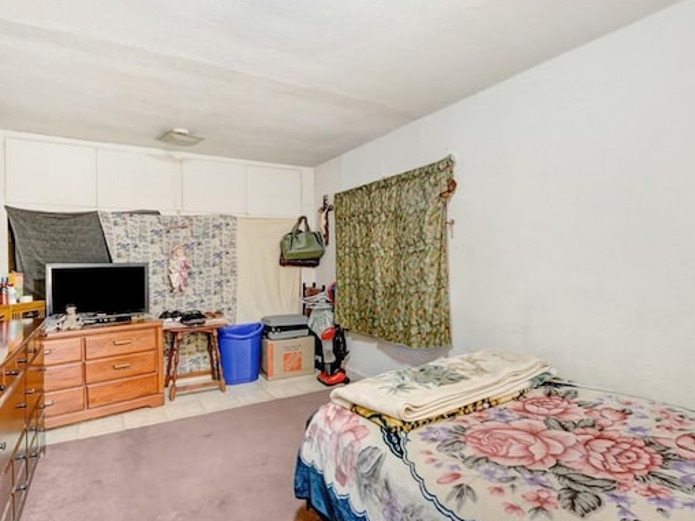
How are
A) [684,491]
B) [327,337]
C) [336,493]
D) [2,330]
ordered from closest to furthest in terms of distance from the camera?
[684,491]
[336,493]
[2,330]
[327,337]

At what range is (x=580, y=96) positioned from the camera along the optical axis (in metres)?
2.03

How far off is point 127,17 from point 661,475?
2.58m

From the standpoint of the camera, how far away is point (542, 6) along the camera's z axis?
167 cm

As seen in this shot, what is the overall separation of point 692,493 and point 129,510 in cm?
228

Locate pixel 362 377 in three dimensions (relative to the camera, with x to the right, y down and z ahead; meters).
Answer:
(0.14, 1.14, 3.78)

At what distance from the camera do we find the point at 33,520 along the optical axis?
1.79m

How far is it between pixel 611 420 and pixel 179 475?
2.21m

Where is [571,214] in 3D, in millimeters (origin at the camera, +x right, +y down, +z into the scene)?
(1190, -245, 2083)

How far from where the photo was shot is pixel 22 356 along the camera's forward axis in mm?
1791

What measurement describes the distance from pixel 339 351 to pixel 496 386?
7.36ft

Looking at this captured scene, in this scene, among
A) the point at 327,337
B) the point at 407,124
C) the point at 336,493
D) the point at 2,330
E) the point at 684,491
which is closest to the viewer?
the point at 684,491

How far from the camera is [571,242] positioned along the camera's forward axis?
2.09 m

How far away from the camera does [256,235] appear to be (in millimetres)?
4275

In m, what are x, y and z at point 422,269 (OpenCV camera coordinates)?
(0.56, 0.07, 2.93)

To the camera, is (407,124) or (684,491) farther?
(407,124)

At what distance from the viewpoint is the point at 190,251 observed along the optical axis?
152 inches

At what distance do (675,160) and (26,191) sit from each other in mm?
4399

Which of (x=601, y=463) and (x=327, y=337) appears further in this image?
(x=327, y=337)

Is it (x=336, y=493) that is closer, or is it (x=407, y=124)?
(x=336, y=493)

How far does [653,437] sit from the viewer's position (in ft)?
4.61

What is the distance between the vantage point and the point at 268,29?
175 cm

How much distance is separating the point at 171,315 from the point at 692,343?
3.73m
